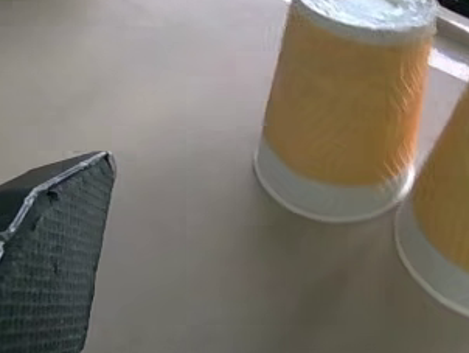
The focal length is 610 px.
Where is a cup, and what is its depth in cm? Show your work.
Location: (336, 154)
Edge pixels: (273, 78), (419, 109)
Apparent span = √((419 - 273)² + (109 - 78)²) = 149 px
Actual span ≈ 5.6 cm
Distance from the camera = focal length × actual span / apparent span = 610 × 5.6 / 149 = 22.9 cm
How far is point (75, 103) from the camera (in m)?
0.283
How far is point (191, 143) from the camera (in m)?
0.268
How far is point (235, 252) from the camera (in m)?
0.226
